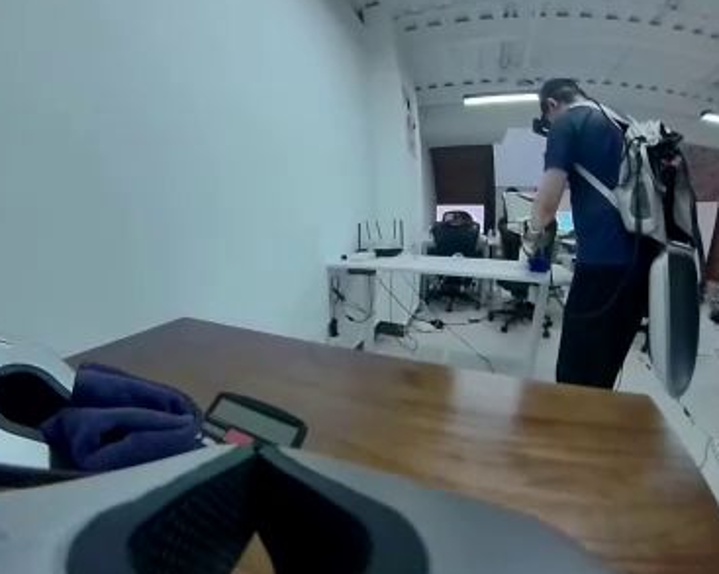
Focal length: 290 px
* **camera distance difference the spot at (273, 261) vs the spot at (36, 375) (inches):** 35.6
* **camera distance difference the spot at (110, 87) vs the spot at (65, 422) (inches):** 12.9
* **the spot at (110, 87) to the spot at (273, 261) dist (inches):** 28.2
* **range to the spot at (167, 245) (inches):** 23.4
* **camera depth of the spot at (161, 159) (inches):** 22.1
* **the spot at (192, 120) distance from viewpoint (inches):** 25.1
* **spatial distance the spot at (36, 375) to the spot at (192, 120) (inches):** 30.4
* **Distance (the spot at (65, 422), the spot at (161, 159)) (inches):** 26.9
